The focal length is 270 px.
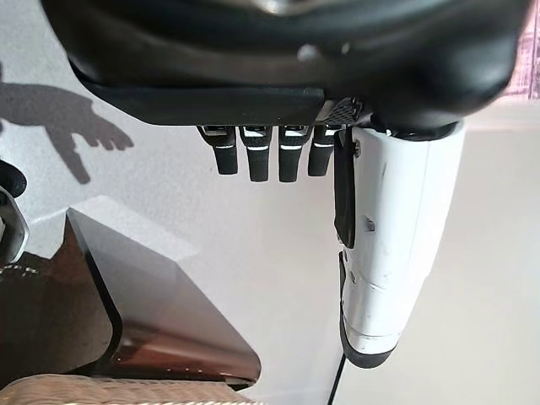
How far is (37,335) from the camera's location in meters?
0.503

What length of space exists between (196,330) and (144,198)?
1.114ft

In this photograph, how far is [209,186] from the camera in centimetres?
72.7

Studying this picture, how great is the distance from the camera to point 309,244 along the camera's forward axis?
111.9 cm

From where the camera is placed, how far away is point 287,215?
98.5 centimetres

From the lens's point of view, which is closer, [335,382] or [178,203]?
[178,203]

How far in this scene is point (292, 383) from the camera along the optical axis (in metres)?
1.213

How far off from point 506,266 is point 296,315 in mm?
985

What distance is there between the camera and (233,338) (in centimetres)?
45.4

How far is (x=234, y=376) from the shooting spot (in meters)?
0.410

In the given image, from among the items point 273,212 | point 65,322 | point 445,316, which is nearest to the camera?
point 65,322

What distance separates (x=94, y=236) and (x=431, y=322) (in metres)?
1.480

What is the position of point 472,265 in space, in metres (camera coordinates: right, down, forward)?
(0.933, 0.325, 1.299)

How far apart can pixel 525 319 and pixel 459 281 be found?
26.9 centimetres

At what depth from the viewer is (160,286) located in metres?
0.452

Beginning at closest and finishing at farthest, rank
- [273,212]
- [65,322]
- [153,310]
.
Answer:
[153,310]
[65,322]
[273,212]

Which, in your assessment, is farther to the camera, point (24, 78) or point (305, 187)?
point (305, 187)

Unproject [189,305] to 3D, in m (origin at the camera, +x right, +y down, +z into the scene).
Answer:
(-0.148, 0.184, 0.463)

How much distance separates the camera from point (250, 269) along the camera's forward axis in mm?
897

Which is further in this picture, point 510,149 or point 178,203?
point 510,149

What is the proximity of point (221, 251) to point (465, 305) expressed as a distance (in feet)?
3.928

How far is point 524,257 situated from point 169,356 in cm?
153.6

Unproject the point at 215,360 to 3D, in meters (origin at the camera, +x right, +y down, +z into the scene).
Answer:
(-0.085, 0.227, 0.380)
